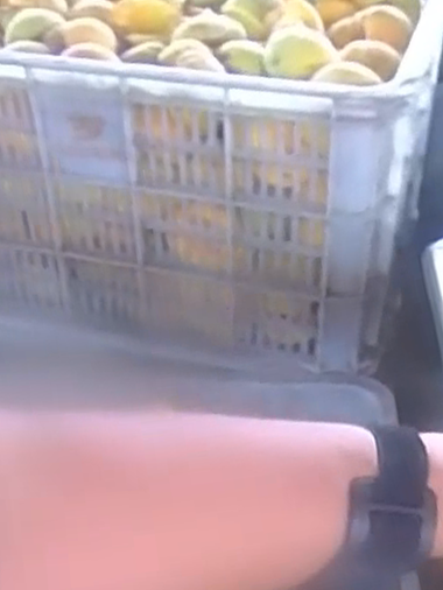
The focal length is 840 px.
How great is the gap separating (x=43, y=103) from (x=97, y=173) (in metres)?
0.074

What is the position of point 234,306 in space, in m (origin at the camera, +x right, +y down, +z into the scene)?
(0.013, 0.011, 0.811)

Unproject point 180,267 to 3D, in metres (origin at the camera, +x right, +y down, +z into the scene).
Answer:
(-0.040, -0.026, 0.812)

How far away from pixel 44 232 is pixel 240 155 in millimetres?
232

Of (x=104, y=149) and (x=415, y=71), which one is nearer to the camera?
(x=415, y=71)

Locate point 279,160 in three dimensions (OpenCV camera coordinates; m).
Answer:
(0.048, -0.110, 0.701)

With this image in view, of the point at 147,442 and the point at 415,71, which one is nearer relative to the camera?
the point at 147,442

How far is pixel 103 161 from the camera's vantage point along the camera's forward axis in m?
0.743

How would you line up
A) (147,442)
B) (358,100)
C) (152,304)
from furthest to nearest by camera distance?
(152,304) → (358,100) → (147,442)

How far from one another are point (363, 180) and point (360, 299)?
0.369 feet

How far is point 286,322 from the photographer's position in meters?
0.789

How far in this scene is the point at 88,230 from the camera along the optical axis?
0.808 meters

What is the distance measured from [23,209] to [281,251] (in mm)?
261

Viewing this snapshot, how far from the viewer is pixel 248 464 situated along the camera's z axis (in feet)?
1.013

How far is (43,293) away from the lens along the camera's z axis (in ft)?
2.929

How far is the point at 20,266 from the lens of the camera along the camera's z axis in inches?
34.15

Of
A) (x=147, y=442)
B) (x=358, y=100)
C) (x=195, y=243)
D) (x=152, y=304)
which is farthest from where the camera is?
(x=152, y=304)

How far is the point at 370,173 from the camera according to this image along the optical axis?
0.673 metres

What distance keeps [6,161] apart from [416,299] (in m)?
0.537

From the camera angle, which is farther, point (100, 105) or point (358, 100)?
point (100, 105)

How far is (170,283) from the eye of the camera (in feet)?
2.732

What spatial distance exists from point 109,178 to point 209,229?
0.099 metres

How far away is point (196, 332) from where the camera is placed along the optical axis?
86.0cm
